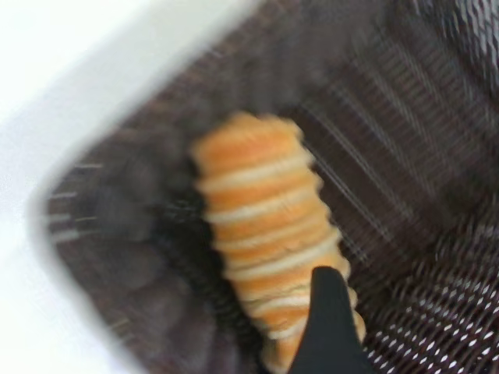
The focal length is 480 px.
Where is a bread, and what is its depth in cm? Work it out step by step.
Pixel: (267, 214)
Opposite edges: (223, 256), (328, 219)
Span in pixels = √((328 − 223)² + (256 − 219)²) = 111 px
Real span ≈ 6.5 cm
Depth = focal length × real span / span in pixels = 480 × 6.5 / 111 = 28.1 cm
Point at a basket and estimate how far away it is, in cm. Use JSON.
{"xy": [388, 100], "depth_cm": 34.6}
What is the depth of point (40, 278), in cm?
29.9
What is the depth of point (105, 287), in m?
0.212
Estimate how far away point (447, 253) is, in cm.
33.6
